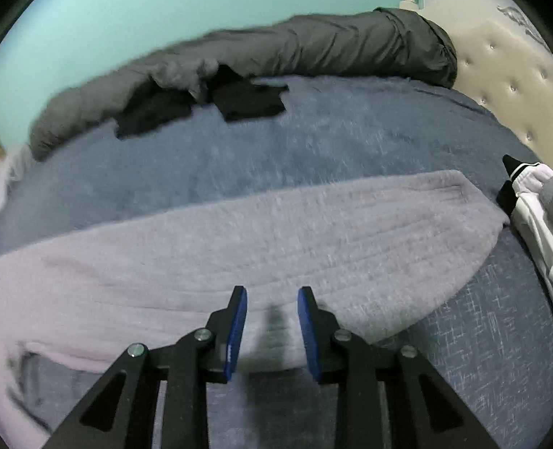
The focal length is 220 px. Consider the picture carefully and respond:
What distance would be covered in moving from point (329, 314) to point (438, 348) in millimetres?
118

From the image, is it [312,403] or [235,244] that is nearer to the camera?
[312,403]

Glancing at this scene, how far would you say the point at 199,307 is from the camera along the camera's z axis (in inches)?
5.56

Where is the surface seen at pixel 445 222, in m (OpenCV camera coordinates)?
(0.168, -0.004, 0.174)

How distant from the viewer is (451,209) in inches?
7.07

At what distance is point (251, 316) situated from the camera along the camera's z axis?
0.450ft

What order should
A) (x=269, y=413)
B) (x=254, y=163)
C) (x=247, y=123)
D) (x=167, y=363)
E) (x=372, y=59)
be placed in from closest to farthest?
(x=167, y=363) < (x=269, y=413) < (x=254, y=163) < (x=247, y=123) < (x=372, y=59)

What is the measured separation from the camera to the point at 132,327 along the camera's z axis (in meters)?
0.13

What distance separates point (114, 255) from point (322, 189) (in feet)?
0.69

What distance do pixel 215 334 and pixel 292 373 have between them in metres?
0.08

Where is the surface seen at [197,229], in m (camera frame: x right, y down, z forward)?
(-0.069, 0.004, 0.185)

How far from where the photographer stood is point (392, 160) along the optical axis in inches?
10.14

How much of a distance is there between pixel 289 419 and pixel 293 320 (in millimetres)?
71

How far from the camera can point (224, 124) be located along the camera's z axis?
33.9 centimetres

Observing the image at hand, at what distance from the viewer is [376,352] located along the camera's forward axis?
0.217 ft

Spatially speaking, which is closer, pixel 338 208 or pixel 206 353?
pixel 206 353

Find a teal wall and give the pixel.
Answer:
(91, 36)

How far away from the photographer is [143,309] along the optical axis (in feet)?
0.45
